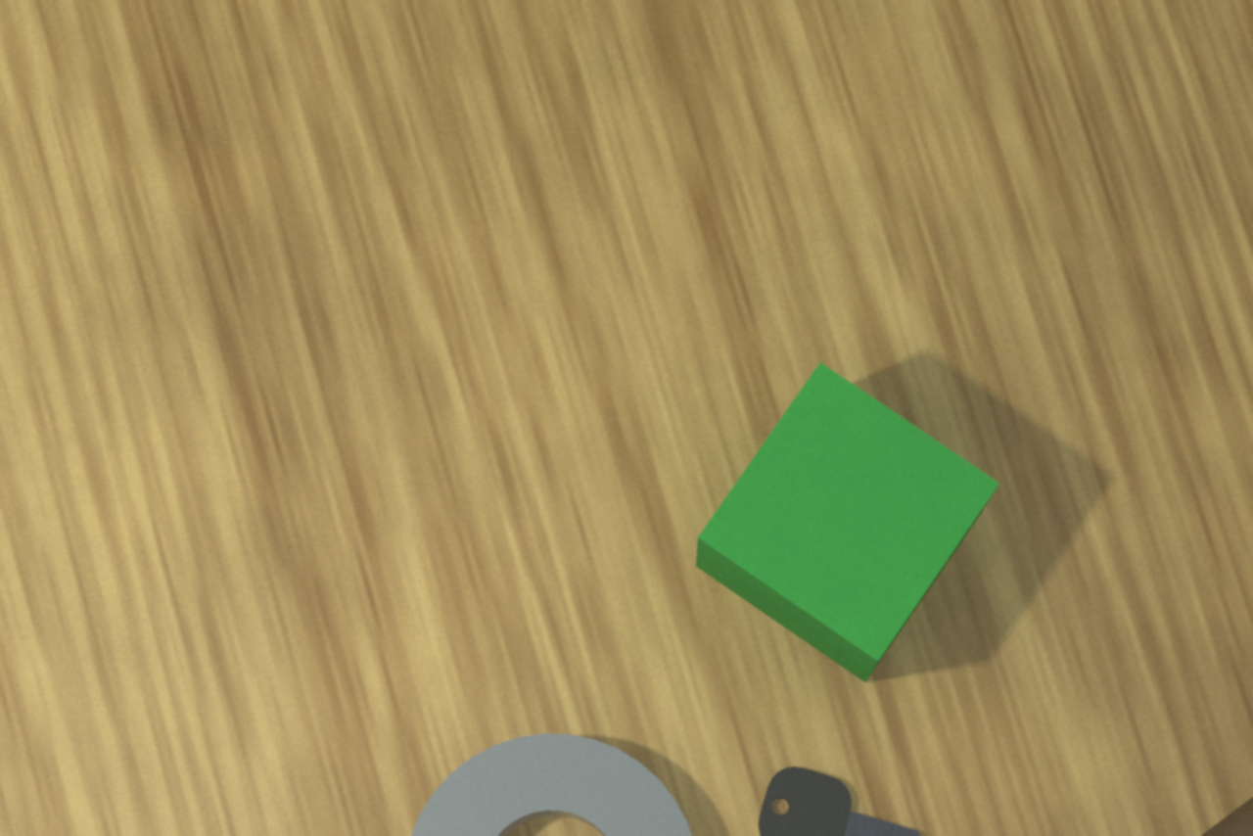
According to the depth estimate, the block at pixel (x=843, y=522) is 30 inches from the camera.
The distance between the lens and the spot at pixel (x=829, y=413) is 30 inches.
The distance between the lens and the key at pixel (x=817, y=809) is 31 inches.
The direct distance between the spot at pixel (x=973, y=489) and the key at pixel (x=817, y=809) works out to 3 inches.
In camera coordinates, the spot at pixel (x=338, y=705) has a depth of 32 inches.
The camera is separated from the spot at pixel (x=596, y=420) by 32 inches.
